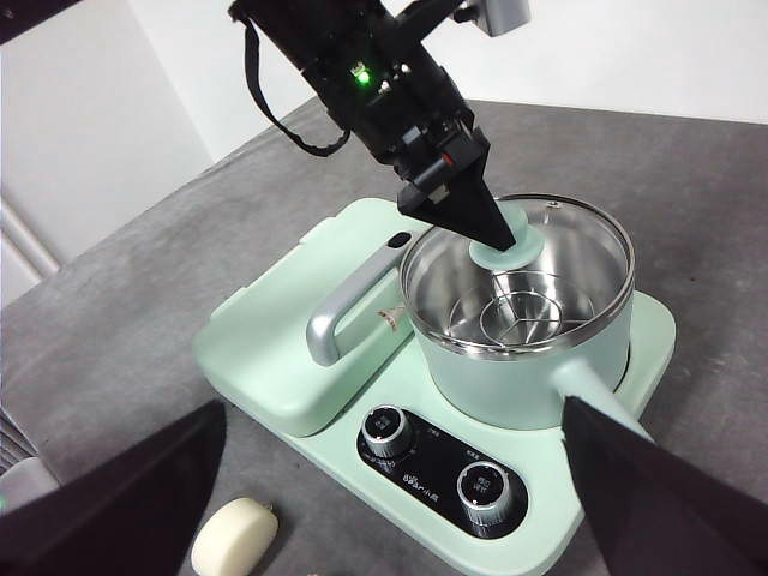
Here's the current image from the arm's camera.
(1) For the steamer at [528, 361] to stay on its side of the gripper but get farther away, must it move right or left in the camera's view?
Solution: Right
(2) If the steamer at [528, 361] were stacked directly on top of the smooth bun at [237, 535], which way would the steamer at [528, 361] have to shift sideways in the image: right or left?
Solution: Left
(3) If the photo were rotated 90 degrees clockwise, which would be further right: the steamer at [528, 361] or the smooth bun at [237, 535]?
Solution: The steamer
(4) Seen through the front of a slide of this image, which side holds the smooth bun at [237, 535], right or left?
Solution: Left
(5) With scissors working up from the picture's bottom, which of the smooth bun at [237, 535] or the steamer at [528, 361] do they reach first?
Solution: The smooth bun
